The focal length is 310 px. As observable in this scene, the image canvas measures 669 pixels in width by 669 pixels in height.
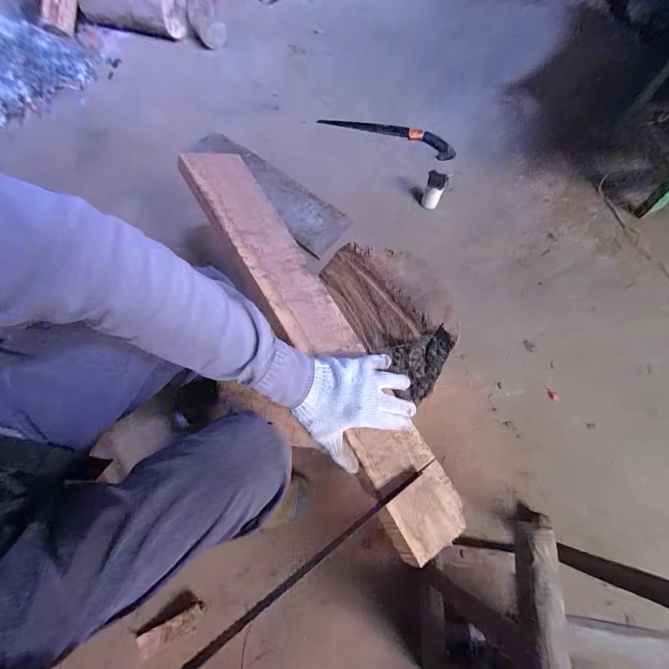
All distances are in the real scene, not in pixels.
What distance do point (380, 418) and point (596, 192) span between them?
117.9 centimetres

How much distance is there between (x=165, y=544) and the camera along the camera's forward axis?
27.7cm

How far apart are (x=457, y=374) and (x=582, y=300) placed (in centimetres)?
46.1

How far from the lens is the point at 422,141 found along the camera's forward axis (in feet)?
3.703

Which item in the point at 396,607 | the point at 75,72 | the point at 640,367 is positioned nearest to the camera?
the point at 396,607

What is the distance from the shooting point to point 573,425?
0.746m

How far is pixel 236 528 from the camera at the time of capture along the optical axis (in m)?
0.317

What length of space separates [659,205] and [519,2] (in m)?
1.497

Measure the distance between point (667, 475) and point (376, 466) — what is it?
872 millimetres

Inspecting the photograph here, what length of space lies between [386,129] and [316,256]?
64.2 centimetres

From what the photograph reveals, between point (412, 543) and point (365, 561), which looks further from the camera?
point (365, 561)

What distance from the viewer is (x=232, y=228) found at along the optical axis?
534 millimetres

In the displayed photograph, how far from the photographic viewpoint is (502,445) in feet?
2.440

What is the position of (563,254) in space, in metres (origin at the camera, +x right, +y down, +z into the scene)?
(0.706, -0.247, 0.949)

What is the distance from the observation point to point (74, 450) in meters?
0.389

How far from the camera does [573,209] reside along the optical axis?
3.291 ft

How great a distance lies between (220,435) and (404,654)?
0.645 meters

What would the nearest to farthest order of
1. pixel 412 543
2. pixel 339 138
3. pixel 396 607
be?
pixel 412 543 < pixel 396 607 < pixel 339 138

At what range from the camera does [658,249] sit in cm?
92.3

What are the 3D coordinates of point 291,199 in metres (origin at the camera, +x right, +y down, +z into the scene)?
(-0.140, -0.443, 1.010)

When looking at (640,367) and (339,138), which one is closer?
(640,367)

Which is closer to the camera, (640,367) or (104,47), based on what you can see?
(640,367)

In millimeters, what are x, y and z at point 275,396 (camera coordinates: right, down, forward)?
(-73, 77, 381)
